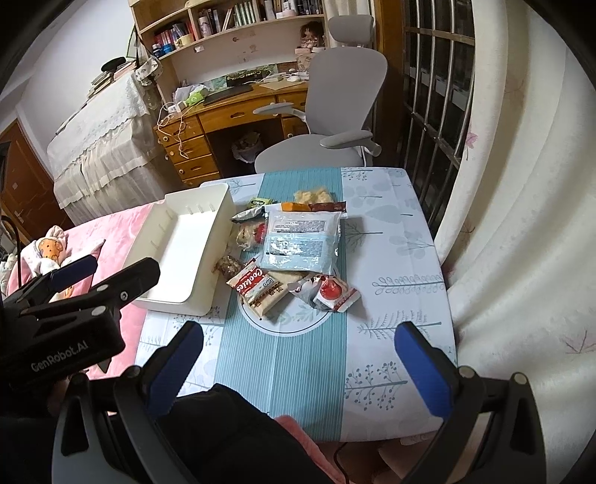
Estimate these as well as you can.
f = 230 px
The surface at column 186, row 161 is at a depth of 135.7 cm.
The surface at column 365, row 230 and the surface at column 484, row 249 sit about 27.6 cm from each other.
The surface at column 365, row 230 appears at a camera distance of 49.6 cm.
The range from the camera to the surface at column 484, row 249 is 25.6 cm.
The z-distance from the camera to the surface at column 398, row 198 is 53.9 cm.
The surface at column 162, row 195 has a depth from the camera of 145.8 cm.
